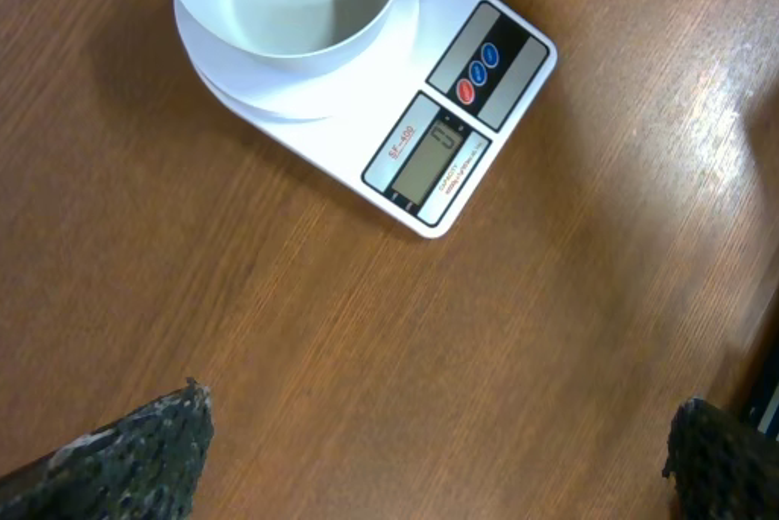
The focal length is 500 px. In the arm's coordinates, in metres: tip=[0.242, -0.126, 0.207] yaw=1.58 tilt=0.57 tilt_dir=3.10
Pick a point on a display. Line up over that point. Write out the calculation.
Display: pixel (439, 145)
Where the gripper would land: (436, 339)
Offset right in the picture ≈ 0.000 m
Offset up in the picture ≈ 0.120 m
Picture right, in the arm's axes = (cos(yaw), sin(yaw)) = (cos(1.58), sin(1.58)) = (-0.009, 1.000)
Picture up, in the arm's axes = (-sin(yaw), cos(yaw)) = (-1.000, -0.009)
Move = offset right × picture right + offset up × picture up = 0.000 × (-0.009, 1.000) + 0.120 × (-1.000, -0.009) = (-0.120, -0.001) m
New position = tip + move = (0.242, -0.126) + (-0.120, -0.001) = (0.122, -0.127) m
Distance to move = √((-0.120)² + (-0.001)²) = 0.120 m
Already lined up (within 0.02 m)? 0.120 ≥ 0.02, so no
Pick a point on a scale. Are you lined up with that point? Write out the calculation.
Scale: pixel (398, 122)
Where the gripper would land: (436, 339)
Offset right in the picture ≈ -0.025 m
Offset up in the picture ≈ 0.132 m
Picture right, in the arm's axes = (cos(yaw), sin(yaw)) = (cos(1.58), sin(1.58)) = (-0.009, 1.000)
Picture up, in the arm's axes = (-sin(yaw), cos(yaw)) = (-1.000, -0.009)
Move = offset right × picture right + offset up × picture up = -0.025 × (-0.009, 1.000) + 0.132 × (-1.000, -0.009) = (-0.132, -0.026) m
New position = tip + move = (0.242, -0.126) + (-0.132, -0.026) = (0.110, -0.152) m
Distance to move = √((-0.132)² + (-0.026)²) = 0.135 m
Lined up (within 0.02 m)? 0.135 ≥ 0.02, so no
